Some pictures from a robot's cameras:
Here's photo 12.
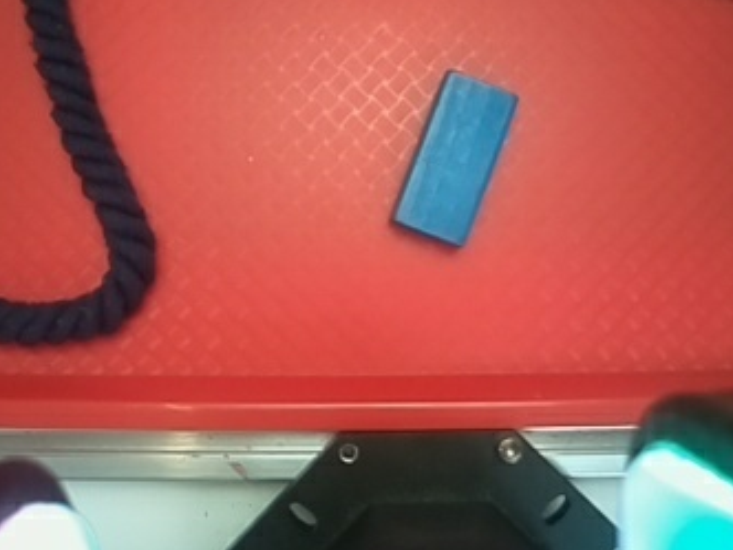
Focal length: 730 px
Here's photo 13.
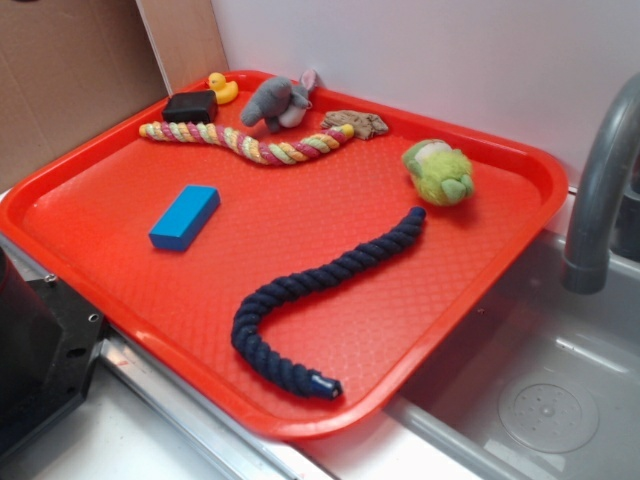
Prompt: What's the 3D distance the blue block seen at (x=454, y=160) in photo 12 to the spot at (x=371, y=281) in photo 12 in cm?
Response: 5.5 centimeters

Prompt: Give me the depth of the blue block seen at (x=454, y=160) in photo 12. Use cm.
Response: 27.0 centimeters

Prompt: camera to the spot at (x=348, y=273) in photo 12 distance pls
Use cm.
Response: 27.9 centimeters

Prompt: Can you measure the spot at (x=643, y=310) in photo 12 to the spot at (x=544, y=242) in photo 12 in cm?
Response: 4.7 centimeters

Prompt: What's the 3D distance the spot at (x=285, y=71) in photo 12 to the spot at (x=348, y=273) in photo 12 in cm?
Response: 8.2 centimeters

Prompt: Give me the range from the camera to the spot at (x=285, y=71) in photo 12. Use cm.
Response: 28.0 centimeters

